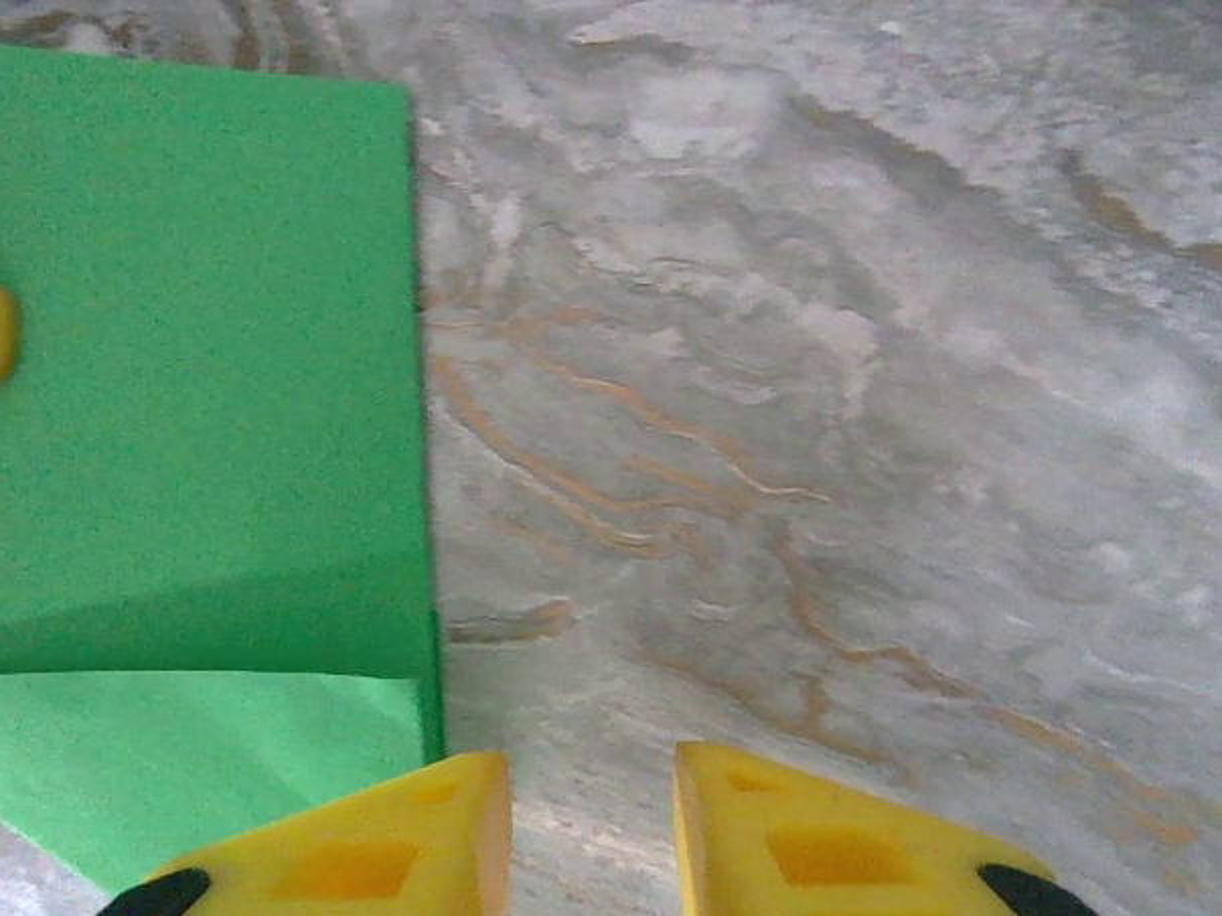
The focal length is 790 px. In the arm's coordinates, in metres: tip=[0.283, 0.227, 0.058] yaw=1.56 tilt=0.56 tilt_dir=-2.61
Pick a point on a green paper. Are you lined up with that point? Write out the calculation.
Green paper: pixel (183, 497)
Where the gripper would land: (669, 704)
Offset right in the picture: about -0.077 m
Offset up in the picture: about 0.037 m
Picture right, in the arm's axes = (cos(yaw), sin(yaw)) = (cos(1.56), sin(1.56)) = (0.011, 1.000)
Picture up, in the arm's axes = (-sin(yaw), cos(yaw)) = (-1.000, 0.011)
Move = offset right * picture right + offset up * picture up = -0.077 * (0.011, 1.000) + 0.037 * (-1.000, 0.011) = (-0.038, -0.077) m
Goal = tip + move = (0.283, 0.227) + (-0.038, -0.077) = (0.245, 0.150) m
Length of the move = sqrt((-0.038)^2 + (-0.077)^2) = 0.086 m
Lined up (within 0.02 m)? 0.086 >= 0.02, so no
